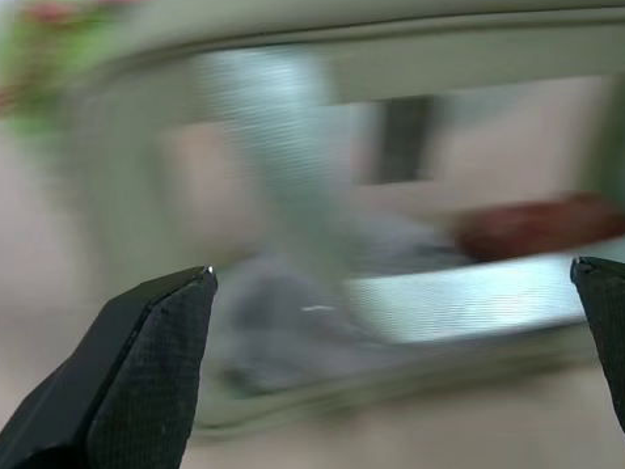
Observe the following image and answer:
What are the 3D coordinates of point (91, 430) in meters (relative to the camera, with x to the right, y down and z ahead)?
(-0.025, 0.022, 0.059)

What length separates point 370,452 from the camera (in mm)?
184

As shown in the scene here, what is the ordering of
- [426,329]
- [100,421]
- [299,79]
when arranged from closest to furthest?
[100,421] < [299,79] < [426,329]

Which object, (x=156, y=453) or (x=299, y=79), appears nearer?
(x=156, y=453)

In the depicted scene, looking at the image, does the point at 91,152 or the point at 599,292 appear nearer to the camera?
the point at 599,292

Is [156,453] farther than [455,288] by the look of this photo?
No

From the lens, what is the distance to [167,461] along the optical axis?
0.075 m

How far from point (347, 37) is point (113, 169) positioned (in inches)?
2.62

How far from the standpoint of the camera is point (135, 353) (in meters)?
0.069

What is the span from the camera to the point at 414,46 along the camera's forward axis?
123 millimetres

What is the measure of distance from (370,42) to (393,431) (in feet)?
0.454

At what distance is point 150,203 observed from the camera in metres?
0.144

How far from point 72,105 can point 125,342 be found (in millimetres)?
75

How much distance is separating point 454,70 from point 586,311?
0.067 m

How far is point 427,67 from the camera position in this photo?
0.126 metres

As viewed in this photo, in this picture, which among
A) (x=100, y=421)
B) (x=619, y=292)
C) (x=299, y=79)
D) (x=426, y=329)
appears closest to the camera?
(x=100, y=421)

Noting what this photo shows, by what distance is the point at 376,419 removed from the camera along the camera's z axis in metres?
0.195

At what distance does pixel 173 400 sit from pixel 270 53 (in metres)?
0.081

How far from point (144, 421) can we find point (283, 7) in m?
0.093

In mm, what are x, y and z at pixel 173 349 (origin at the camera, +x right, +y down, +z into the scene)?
(-21, 18, 81)

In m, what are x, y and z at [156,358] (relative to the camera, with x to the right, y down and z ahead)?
(-0.022, 0.018, 0.075)

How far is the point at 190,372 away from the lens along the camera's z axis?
87 mm

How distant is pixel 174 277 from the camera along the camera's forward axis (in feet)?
0.310
